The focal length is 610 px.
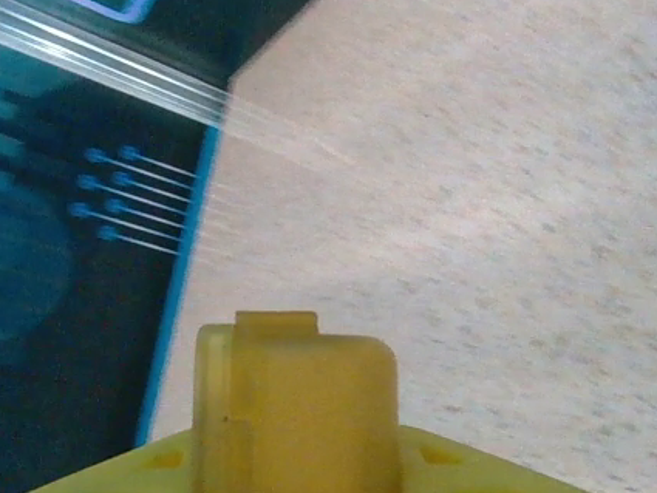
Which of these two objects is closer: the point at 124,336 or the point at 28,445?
the point at 28,445

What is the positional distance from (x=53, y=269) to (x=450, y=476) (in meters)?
0.706

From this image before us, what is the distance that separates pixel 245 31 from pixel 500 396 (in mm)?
543

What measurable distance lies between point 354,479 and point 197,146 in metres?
0.797

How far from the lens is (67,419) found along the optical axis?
0.676m

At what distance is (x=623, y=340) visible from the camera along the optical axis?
0.761ft

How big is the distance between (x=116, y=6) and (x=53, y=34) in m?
0.102

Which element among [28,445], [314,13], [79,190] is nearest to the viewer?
[314,13]

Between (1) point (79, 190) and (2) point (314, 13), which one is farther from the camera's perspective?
(1) point (79, 190)

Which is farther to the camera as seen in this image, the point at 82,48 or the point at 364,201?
the point at 82,48

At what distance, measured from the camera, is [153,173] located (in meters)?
0.783

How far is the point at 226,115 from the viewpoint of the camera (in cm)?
76.0

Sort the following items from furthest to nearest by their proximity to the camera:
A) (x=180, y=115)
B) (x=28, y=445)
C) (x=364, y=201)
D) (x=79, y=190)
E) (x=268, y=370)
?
(x=180, y=115), (x=79, y=190), (x=28, y=445), (x=364, y=201), (x=268, y=370)

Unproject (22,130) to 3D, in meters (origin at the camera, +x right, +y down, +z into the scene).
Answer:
(-0.368, -0.139, 0.700)

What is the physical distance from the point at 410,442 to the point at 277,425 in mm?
26

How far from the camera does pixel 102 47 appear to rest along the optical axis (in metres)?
0.741

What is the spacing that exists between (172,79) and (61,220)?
23.5cm

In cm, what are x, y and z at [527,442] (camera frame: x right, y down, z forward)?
(8.1, 8.0, 25.4)

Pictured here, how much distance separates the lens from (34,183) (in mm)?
698

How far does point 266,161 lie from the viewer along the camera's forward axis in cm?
59.2

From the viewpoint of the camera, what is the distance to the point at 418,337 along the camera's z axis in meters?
0.330

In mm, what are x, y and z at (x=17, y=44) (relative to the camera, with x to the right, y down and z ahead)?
(-376, -245, 702)

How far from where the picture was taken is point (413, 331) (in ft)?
1.095
